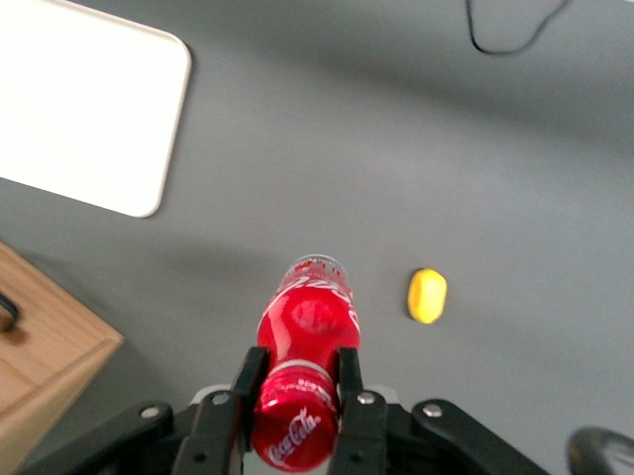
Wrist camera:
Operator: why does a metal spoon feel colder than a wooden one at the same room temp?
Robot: Metal conducts heat away from your hand faster than wood does.
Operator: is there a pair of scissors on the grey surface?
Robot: No, there are no scissors in view.
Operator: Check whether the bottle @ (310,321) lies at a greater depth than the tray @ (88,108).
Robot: no
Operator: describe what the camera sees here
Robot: A black gripper is around a red Coca-Cola bottle above a grey surface, with a white rounded panel, a wooden box-like item, a small yellow object and a dark cable nearby.
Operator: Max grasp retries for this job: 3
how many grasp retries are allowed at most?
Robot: 3 retries
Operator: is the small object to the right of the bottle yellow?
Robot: Yes, it's yellow.
